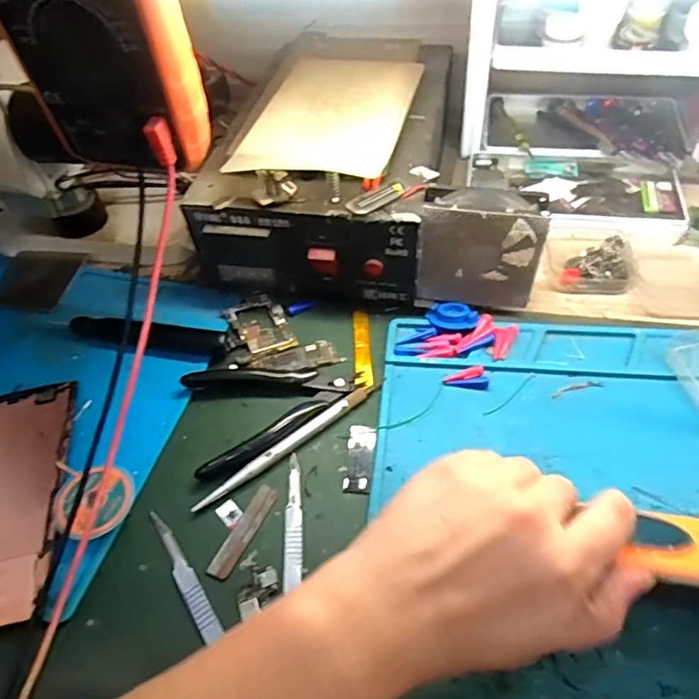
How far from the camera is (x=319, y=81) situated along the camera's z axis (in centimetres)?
44.3

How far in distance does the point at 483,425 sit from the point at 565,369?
0.071 m

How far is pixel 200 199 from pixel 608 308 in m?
0.302

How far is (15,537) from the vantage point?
32.2 cm

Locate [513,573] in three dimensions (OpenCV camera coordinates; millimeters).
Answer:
(63, 86, 216)

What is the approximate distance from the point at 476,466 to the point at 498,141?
1.251ft

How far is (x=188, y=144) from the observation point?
30.8 centimetres

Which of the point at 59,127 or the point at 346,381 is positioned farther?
the point at 346,381

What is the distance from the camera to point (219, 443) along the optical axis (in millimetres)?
358

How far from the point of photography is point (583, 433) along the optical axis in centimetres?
34.0

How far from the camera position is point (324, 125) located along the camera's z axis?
39.6cm

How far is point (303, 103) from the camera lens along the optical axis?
421 millimetres

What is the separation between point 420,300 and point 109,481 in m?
0.239

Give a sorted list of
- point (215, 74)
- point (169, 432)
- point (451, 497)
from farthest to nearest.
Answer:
1. point (215, 74)
2. point (169, 432)
3. point (451, 497)

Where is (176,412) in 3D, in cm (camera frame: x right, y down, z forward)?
(-11.6, 4.2, 37.4)

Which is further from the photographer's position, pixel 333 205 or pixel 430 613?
pixel 333 205

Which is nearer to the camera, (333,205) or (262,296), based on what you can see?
(333,205)

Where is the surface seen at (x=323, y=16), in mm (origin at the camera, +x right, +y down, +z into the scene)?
(-26, -339, 570)

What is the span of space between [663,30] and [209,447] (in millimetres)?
495

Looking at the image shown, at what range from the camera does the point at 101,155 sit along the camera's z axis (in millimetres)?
323

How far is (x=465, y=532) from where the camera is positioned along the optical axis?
0.735 feet

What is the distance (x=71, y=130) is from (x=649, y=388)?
1.237 ft

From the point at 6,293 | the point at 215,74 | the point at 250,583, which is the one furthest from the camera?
the point at 215,74
